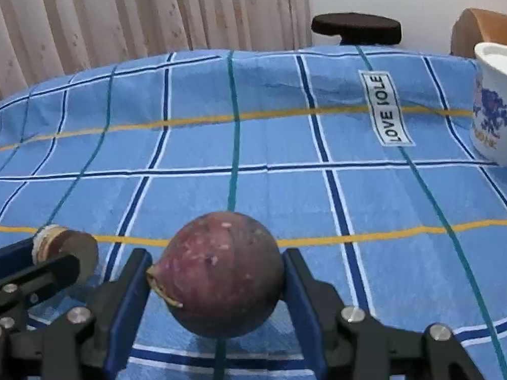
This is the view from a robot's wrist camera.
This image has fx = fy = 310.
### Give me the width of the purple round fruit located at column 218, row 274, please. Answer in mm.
around 44 millimeters

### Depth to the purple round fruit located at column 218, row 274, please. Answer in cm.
around 9.3 centimeters

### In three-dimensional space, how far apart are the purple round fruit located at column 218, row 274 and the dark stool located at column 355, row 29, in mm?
around 1959 millimeters

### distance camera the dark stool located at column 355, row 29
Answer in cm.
around 158.3 centimeters

